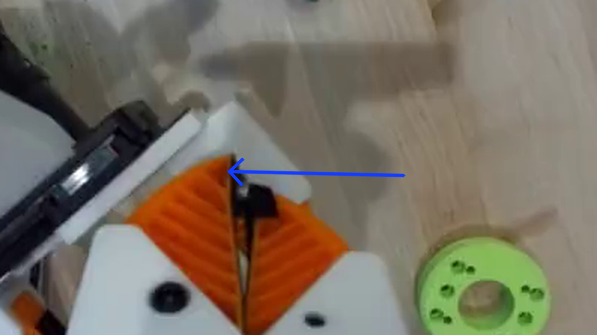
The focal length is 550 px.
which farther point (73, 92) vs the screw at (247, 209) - point (73, 92)
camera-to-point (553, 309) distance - 42.5cm
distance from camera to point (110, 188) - 20.2cm
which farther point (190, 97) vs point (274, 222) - point (190, 97)
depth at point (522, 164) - 40.3cm
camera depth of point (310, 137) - 39.3cm
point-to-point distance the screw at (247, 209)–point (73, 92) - 25.9cm
